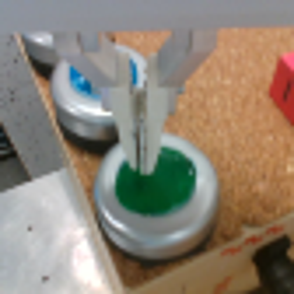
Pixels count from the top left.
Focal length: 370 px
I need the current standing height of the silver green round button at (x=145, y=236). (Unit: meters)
It's 0.036 metres tall.
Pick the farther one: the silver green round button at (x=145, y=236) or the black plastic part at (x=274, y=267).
The black plastic part lies farther out.
